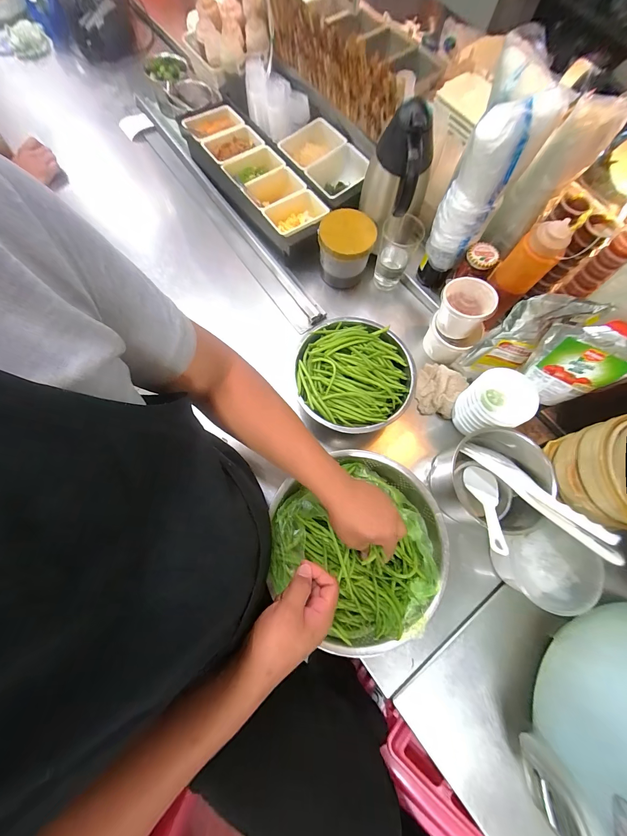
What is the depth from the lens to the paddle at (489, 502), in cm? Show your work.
Edge pixels: (470, 465), (508, 555)
Actual size parallel to the image plane ≈ 16.6 cm
Apparent size = √((508 - 470)² + (555 - 465)²) = 98 px
Focal length ≈ 300 px
Depth = focal length · actual size / apparent size = 300 · 16.6 / 98 = 50.8 cm
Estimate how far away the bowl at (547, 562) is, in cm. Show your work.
Edge pixels: (504, 536), (598, 602)
Actual size parallel to the image plane ≈ 19.9 cm
Apparent size = √((598 - 504)² + (602 - 536)²) = 115 px
Depth = focal length · actual size / apparent size = 300 · 19.9 / 115 = 51.9 cm
